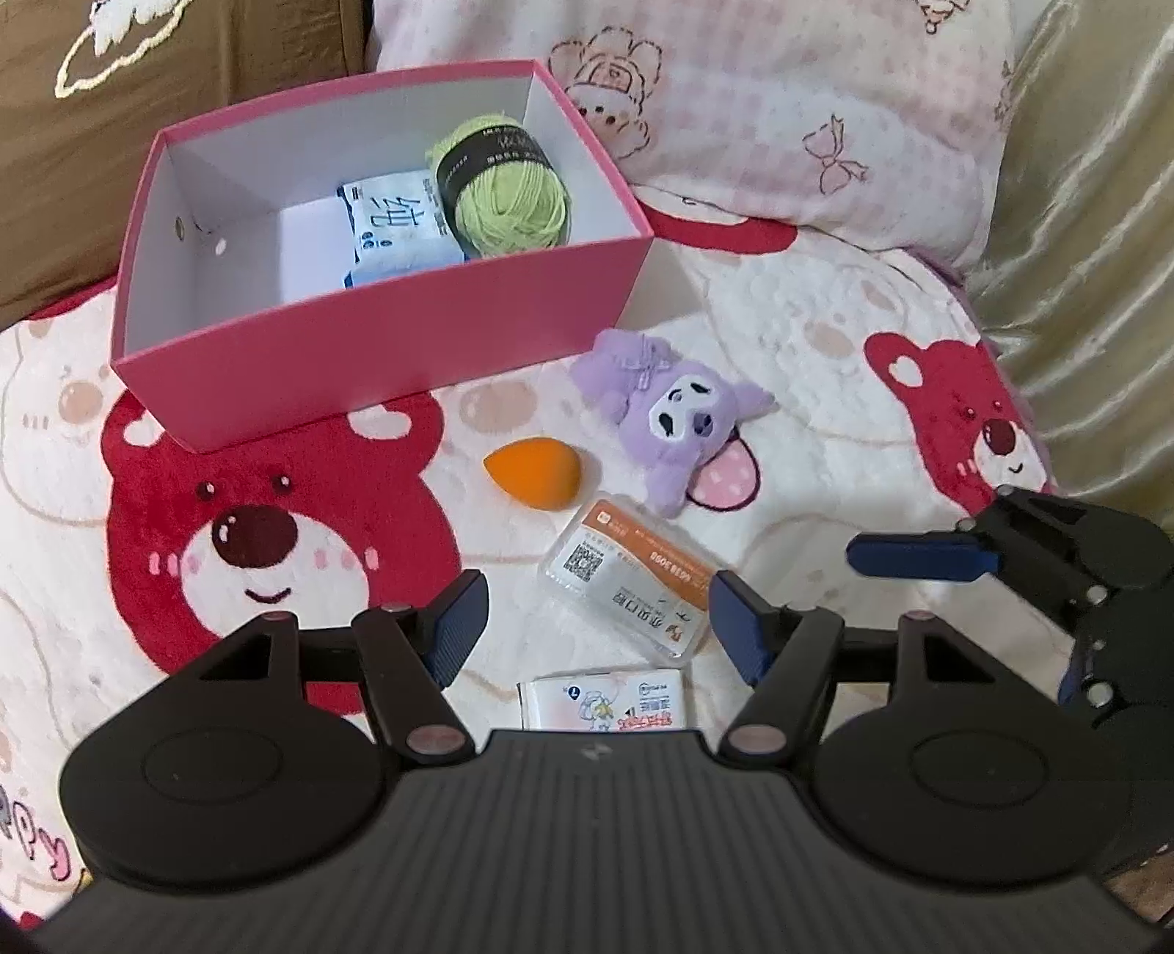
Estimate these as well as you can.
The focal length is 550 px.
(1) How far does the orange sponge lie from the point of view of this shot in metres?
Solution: 0.289 m
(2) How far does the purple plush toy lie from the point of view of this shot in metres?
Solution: 0.311 m
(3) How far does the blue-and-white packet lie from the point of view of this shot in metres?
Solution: 0.336 m
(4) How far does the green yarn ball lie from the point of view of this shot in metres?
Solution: 0.322 m
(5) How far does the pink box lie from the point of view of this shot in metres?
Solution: 0.270 m
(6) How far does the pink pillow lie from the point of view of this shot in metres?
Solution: 0.380 m
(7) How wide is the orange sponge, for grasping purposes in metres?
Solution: 0.051 m
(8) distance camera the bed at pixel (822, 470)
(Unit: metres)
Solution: 0.351 m
